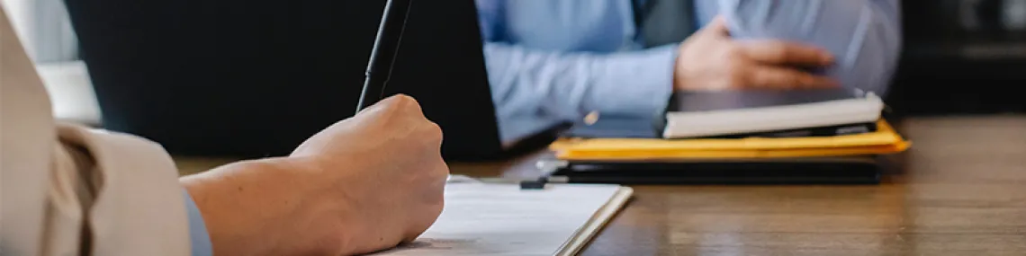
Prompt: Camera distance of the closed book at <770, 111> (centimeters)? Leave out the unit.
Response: 155.6

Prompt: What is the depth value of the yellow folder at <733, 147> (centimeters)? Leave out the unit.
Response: 151.7

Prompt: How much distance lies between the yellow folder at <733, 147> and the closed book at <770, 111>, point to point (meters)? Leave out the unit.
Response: 0.064

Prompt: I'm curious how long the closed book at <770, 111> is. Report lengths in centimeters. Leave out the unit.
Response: 19.9

